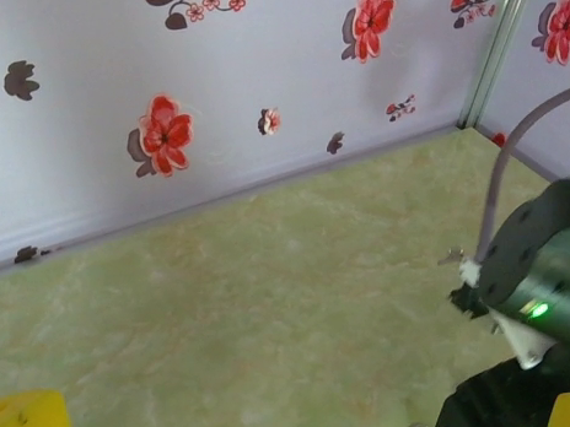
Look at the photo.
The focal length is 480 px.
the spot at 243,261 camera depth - 63 cm
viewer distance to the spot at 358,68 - 74 cm
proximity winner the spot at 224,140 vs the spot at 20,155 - The spot at 20,155
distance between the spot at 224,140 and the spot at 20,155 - 26 cm
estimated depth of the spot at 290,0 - 62 cm
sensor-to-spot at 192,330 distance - 55 cm
